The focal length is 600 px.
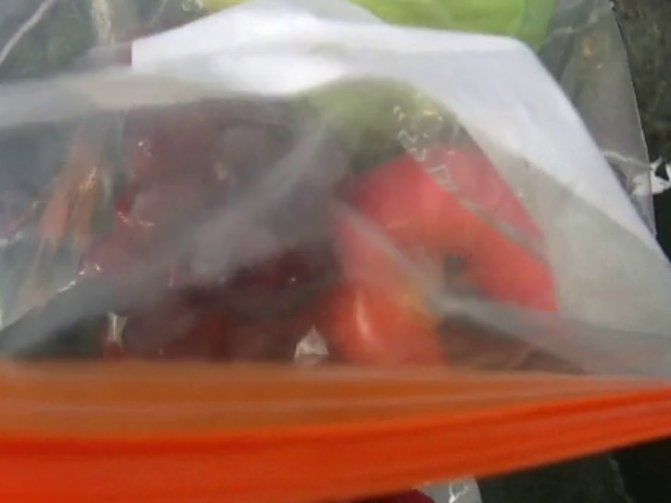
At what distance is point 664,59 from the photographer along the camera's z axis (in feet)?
0.60

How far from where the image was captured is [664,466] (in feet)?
0.22

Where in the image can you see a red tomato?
(446, 229)

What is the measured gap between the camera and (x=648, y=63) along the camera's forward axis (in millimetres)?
186

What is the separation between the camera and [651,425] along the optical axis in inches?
2.82

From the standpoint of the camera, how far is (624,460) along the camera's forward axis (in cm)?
7.4

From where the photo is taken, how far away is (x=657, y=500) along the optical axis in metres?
0.07

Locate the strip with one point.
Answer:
(277, 451)

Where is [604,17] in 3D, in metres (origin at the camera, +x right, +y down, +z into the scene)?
(0.083, -0.073, 0.189)

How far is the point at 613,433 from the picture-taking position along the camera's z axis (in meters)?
0.08

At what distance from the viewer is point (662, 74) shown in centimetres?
18.5
